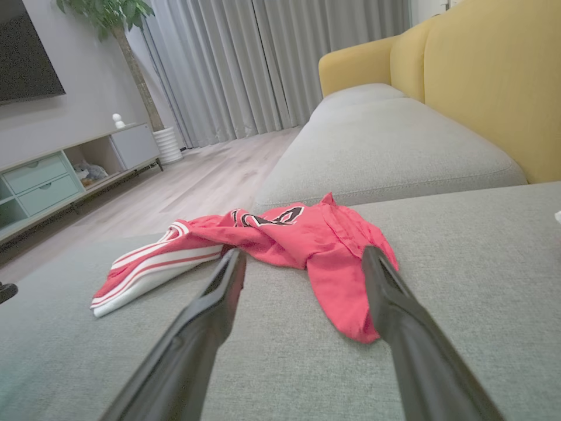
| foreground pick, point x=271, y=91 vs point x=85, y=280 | point x=85, y=280 |
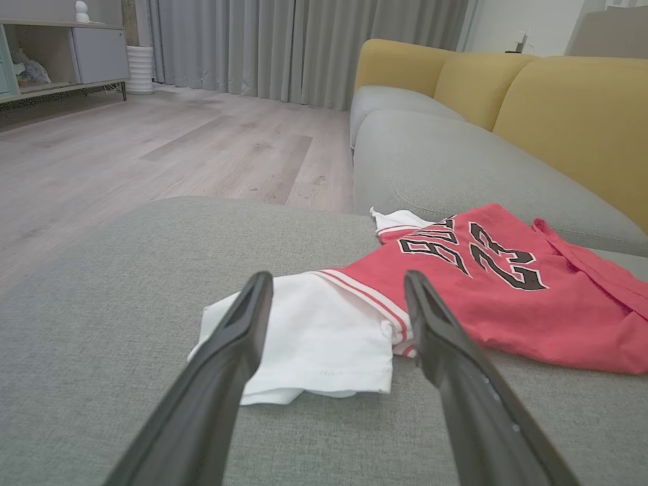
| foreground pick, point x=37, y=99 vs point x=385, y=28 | point x=37, y=99 |
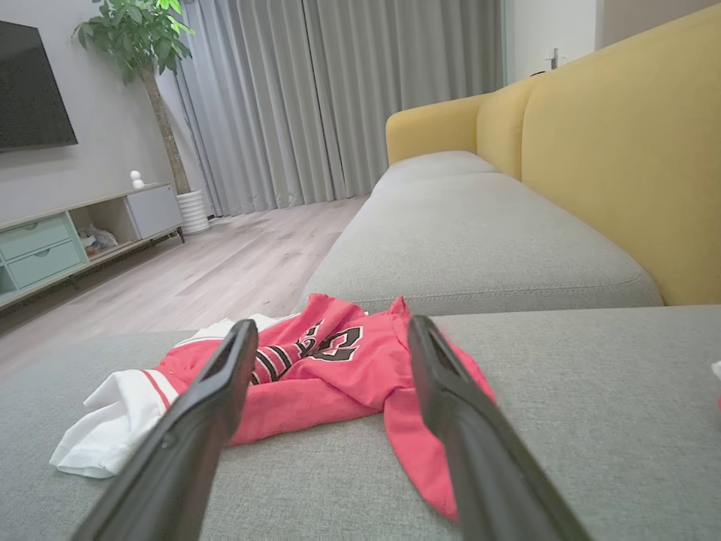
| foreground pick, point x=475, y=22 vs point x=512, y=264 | point x=512, y=264 |
